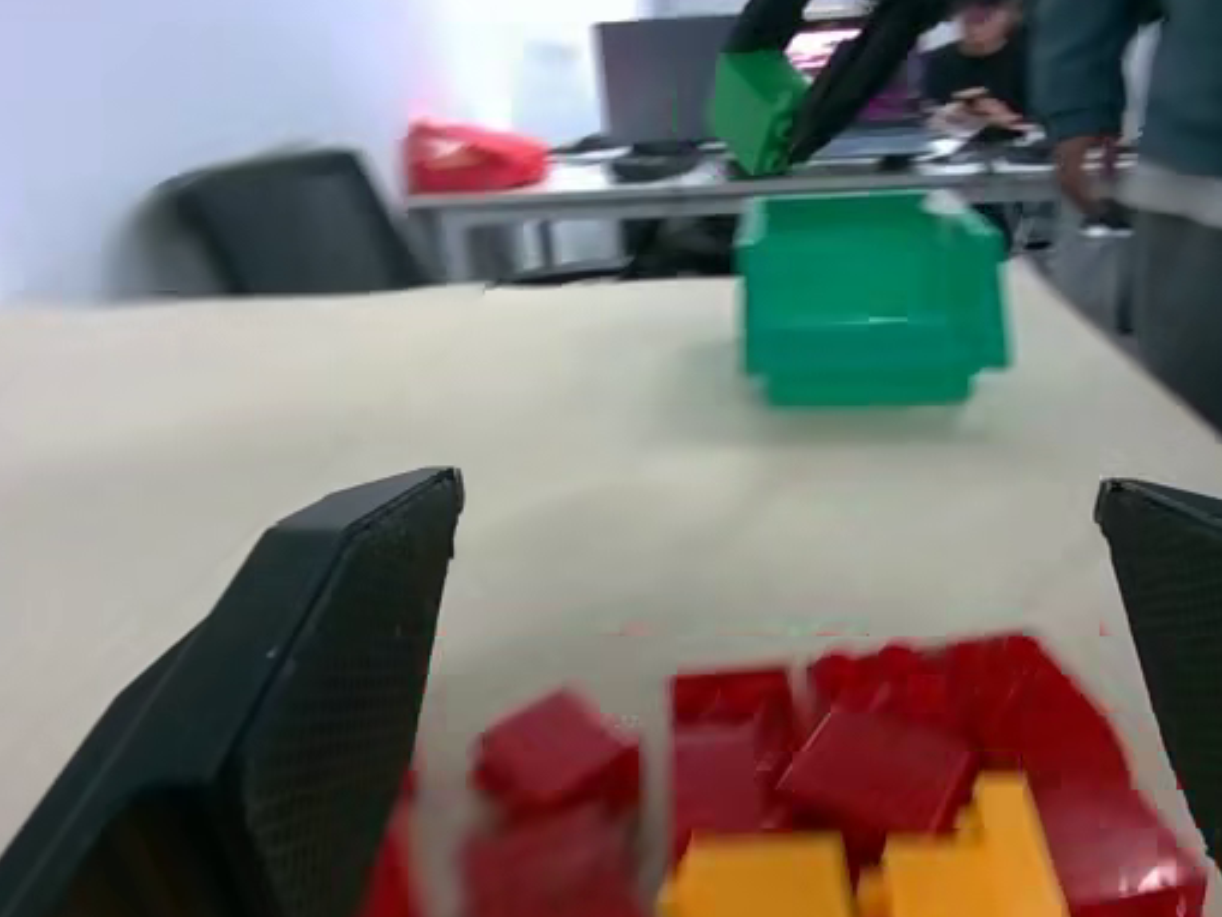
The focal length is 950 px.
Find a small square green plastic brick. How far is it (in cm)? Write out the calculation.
Pixel: (755, 97)
Edge pixels: (739, 163), (768, 52)
Apparent size = √((768 − 739)² + (163 − 52)²) = 115 px
True size ≈ 4.4 cm
Depth = focal length × true size / apparent size = 950 × 4.4 / 115 = 36.3 cm
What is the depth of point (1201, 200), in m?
0.905
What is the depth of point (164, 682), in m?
0.061
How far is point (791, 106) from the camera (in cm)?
36.4
